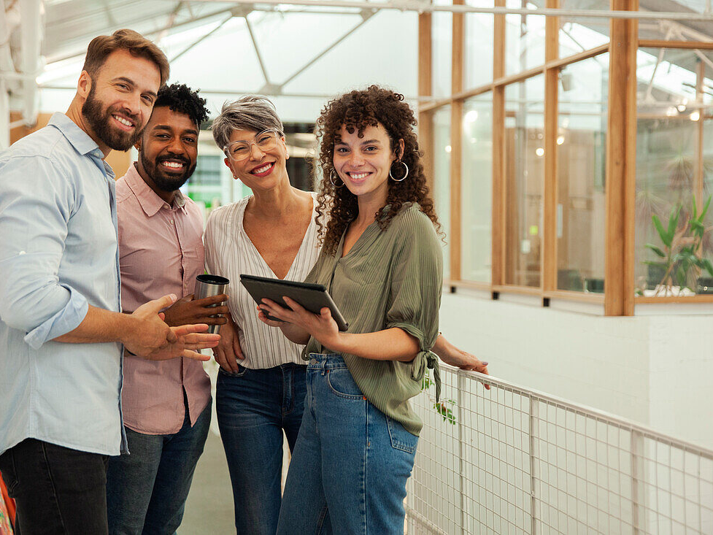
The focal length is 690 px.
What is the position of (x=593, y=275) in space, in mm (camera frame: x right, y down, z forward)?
(1997, 68, 5810)

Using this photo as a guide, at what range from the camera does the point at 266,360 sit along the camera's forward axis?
2.07 meters

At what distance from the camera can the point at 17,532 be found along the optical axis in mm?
2551

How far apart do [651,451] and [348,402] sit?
12.1 feet

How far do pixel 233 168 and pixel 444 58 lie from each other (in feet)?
23.2

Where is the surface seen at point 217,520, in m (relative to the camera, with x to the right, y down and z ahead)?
(-0.80, 1.46, 4.00)

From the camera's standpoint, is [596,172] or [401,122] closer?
[401,122]

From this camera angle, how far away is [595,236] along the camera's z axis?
5888mm

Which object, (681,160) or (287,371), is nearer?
(287,371)

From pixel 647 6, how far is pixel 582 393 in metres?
3.29

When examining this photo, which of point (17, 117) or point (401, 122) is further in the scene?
point (17, 117)

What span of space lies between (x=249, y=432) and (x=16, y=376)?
790mm

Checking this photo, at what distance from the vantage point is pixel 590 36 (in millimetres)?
5768

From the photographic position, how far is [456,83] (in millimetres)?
8230

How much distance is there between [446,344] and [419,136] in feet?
24.3

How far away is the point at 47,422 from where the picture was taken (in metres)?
1.43

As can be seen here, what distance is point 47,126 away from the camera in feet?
5.15

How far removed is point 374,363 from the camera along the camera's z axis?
1.60 m

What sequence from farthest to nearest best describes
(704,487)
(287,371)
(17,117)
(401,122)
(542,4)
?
(17,117)
(542,4)
(704,487)
(287,371)
(401,122)

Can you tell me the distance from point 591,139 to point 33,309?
17.8 ft

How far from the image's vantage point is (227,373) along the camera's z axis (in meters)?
2.12

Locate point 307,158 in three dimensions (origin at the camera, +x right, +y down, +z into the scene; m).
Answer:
(-0.15, -0.32, 2.07)

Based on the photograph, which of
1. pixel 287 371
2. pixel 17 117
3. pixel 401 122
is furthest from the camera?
pixel 17 117
